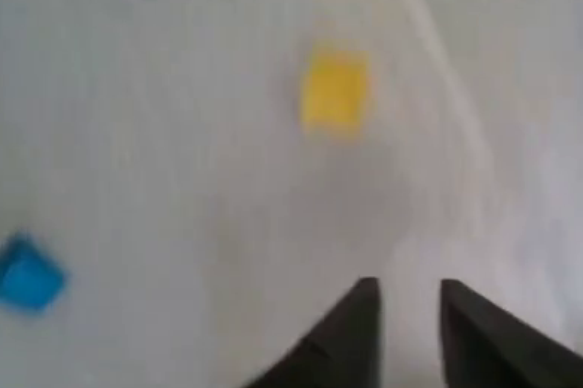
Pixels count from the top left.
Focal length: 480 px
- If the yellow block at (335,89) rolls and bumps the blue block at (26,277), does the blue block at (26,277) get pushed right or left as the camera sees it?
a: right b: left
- b
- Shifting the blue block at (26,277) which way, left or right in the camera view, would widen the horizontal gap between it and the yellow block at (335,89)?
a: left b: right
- a
